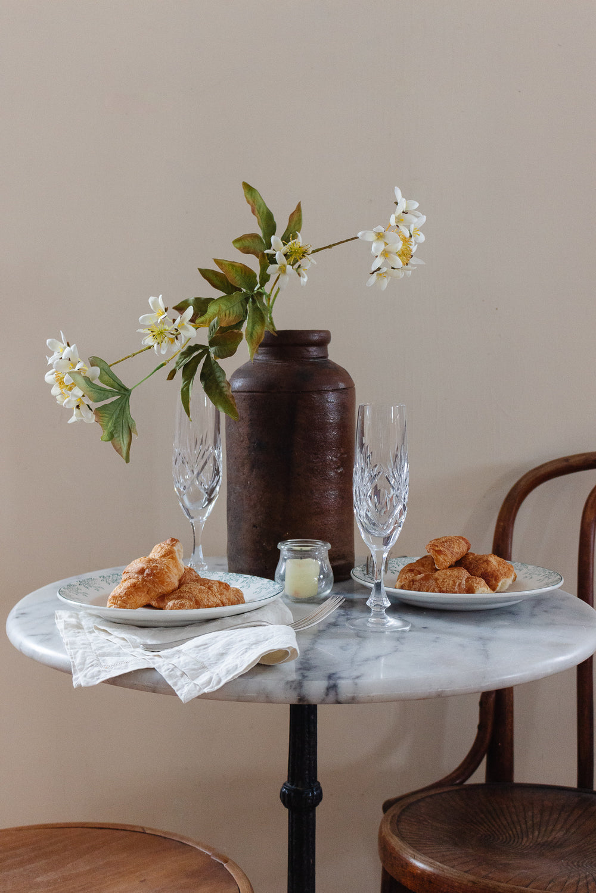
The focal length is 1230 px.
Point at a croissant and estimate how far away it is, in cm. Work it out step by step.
Position in the image: (447, 582)
Opposite edges: (402, 585), (487, 585)
Size in pixels = 487 - 402 = 85 px
Real size ~ 8.7 cm
Distance from the camera = focal length * real size / size in pixels = 1230 * 8.7 / 85 = 125.9 cm
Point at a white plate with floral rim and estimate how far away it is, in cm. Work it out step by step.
Position in the image: (108, 580)
Opposite edges: (58, 598), (280, 594)
Size in pixels = sqrt((280 - 58)**2 + (598 - 594)**2) = 222 px
Real size ~ 22.4 cm
Distance from the camera = focal length * real size / size in pixels = 1230 * 22.4 / 222 = 124.1 cm
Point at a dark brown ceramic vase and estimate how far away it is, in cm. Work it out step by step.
Position in the image: (291, 455)
Opposite edges: (271, 578), (296, 330)
Size in pixels = sqrt((296 - 271)**2 + (578 - 330)**2) = 249 px
Real size ~ 27.7 cm
Distance from the camera = focal length * real size / size in pixels = 1230 * 27.7 / 249 = 136.8 cm
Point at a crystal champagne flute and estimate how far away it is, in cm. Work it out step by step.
Position in the image: (379, 498)
Opposite edges: (378, 630), (381, 403)
Size in pixels = sqrt((381 - 378)**2 + (630 - 403)**2) = 227 px
Real size ~ 22.5 cm
Distance from the camera = focal length * real size / size in pixels = 1230 * 22.5 / 227 = 121.9 cm
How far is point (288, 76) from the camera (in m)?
1.743
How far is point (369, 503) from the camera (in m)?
1.219
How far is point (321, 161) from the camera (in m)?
1.753
